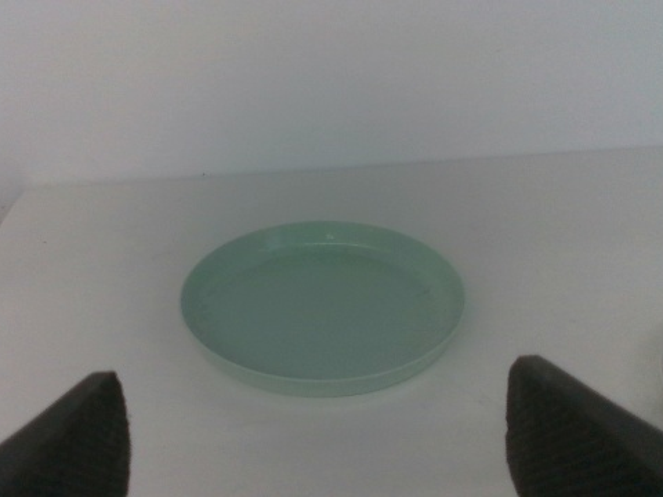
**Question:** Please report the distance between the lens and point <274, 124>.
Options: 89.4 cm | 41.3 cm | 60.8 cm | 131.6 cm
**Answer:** 60.8 cm

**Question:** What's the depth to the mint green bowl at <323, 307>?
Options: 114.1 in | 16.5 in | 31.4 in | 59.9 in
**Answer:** 16.5 in

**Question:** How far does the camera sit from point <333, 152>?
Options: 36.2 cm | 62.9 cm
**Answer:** 62.9 cm

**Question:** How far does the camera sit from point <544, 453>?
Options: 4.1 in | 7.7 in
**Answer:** 4.1 in

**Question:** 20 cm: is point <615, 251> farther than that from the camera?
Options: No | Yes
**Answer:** Yes

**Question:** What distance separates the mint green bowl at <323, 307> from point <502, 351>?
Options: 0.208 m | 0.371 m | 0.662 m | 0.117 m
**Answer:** 0.117 m

